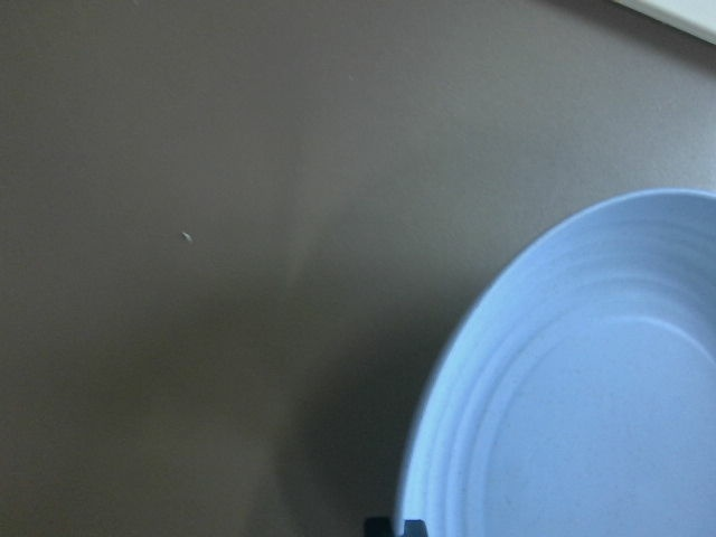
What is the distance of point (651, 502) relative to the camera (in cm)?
20.7

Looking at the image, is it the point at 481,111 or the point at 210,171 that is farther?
the point at 481,111

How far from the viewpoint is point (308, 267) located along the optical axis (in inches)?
8.14

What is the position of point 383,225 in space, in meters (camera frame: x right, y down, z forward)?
(0.010, -0.019, 0.217)

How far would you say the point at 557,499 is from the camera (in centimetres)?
19.5

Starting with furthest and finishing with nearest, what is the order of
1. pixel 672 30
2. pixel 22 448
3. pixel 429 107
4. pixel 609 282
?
1. pixel 672 30
2. pixel 429 107
3. pixel 609 282
4. pixel 22 448

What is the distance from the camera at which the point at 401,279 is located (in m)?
0.218

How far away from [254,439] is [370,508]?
0.055 metres

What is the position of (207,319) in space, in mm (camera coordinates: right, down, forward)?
(-56, 18, 195)

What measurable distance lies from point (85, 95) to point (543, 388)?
199 mm

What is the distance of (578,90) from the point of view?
9.84 inches

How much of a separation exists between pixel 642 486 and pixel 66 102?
264mm

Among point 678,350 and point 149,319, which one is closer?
point 149,319

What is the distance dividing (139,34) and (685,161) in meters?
0.261

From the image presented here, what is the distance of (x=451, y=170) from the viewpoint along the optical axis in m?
0.228

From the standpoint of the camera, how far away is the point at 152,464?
18.6 centimetres

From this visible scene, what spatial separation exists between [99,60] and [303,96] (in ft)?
0.250

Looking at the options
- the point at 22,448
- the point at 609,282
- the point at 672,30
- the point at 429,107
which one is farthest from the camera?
the point at 672,30

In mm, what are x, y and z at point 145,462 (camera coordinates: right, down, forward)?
(-76, 68, 186)

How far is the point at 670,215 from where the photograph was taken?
18.6 centimetres

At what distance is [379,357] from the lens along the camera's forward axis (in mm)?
213

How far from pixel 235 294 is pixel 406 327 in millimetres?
71
